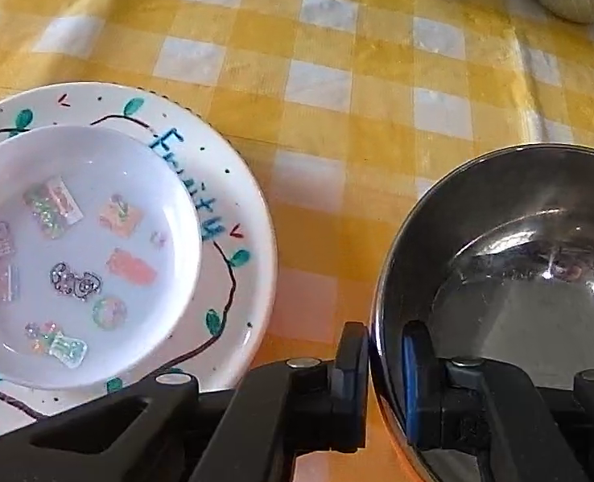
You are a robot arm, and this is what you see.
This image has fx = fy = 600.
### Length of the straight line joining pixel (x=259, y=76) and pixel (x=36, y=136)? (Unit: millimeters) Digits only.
106

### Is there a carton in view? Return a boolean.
false

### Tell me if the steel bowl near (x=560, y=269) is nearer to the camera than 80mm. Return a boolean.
false

